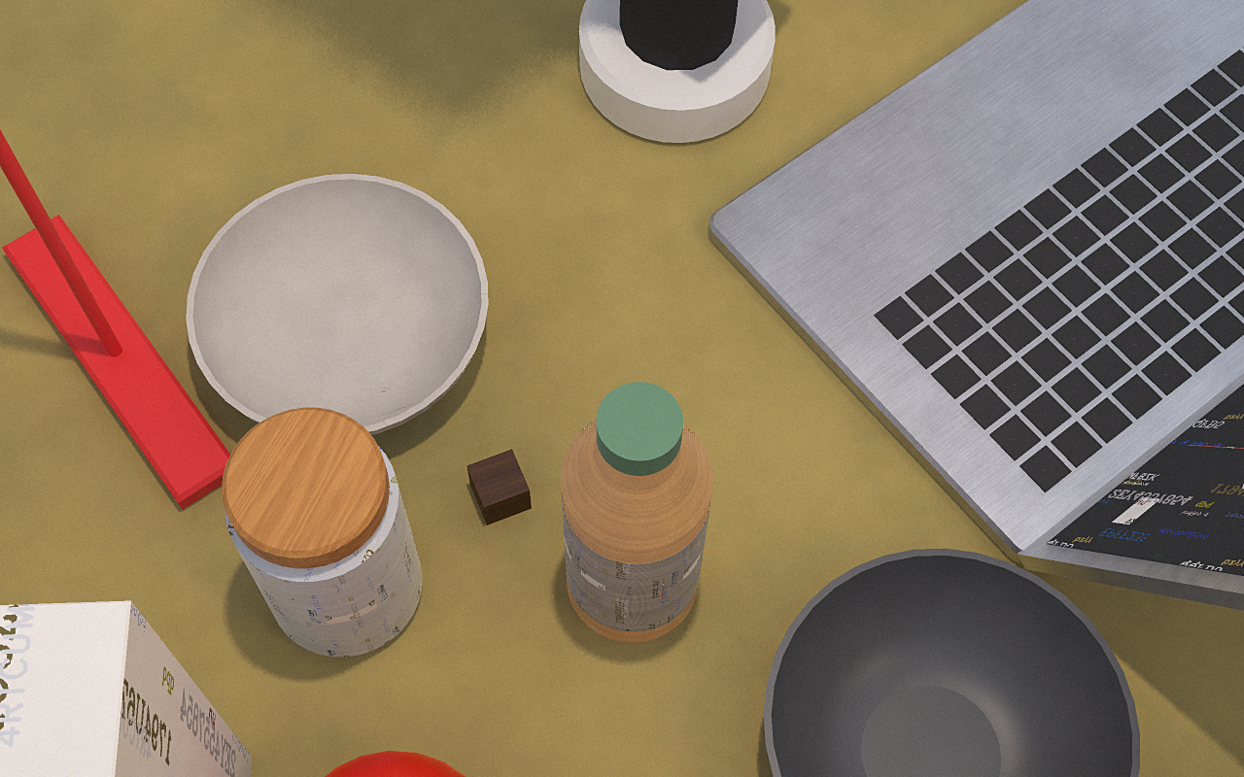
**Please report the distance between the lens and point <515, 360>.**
approx. 76.8 cm

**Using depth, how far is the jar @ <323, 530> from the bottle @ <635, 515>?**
approx. 11.2 cm

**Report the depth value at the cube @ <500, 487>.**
approx. 71.8 cm

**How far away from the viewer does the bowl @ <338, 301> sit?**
approx. 77.6 cm

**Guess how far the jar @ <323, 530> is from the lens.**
approx. 60.3 cm

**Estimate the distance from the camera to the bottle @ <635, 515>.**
approx. 59.9 cm

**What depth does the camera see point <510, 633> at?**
approx. 71.1 cm

